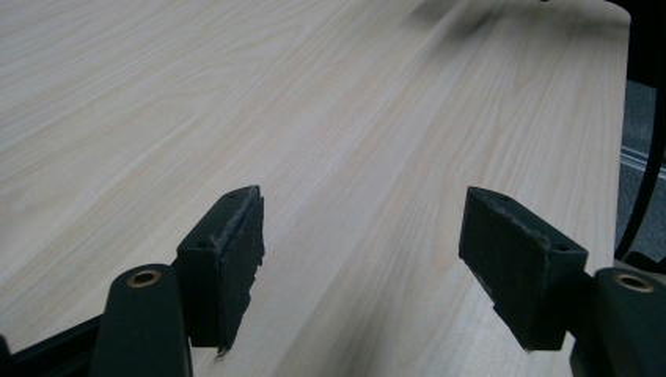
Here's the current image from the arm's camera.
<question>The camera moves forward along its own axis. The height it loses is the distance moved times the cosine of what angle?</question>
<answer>37 degrees</answer>
